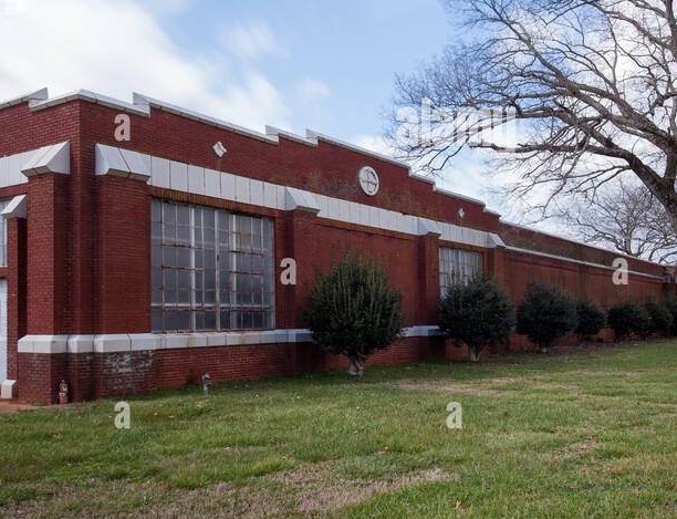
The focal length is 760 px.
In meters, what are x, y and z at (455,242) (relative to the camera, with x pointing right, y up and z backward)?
(3.85, 0.55, -24.53)

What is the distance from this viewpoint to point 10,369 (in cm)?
1484

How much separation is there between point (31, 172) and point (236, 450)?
7.32 meters

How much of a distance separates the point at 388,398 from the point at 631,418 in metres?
4.19

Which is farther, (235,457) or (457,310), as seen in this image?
(457,310)

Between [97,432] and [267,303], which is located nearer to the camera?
[97,432]

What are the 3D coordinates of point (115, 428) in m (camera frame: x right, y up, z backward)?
(-2.68, -2.04, -10.19)

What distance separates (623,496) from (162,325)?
1084 cm

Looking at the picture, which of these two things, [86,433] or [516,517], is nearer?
[516,517]

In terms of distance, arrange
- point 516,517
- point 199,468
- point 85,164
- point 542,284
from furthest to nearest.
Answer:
point 542,284
point 85,164
point 199,468
point 516,517

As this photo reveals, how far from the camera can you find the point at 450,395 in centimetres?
1289

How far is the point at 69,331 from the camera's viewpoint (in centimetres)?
1350

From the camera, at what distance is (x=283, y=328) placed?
56.9ft

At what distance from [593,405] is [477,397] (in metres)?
2.13

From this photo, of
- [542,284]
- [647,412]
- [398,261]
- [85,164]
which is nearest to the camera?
[647,412]

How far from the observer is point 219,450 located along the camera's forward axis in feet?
27.5

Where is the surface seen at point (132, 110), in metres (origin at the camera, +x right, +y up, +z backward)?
(-3.65, 2.73, -14.17)

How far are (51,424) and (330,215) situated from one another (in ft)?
30.8

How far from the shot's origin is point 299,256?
1747 cm

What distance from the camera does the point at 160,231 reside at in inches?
587

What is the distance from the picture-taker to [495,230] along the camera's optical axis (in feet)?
89.6

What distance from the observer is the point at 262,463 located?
7.47 meters

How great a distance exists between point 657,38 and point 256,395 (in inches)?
684
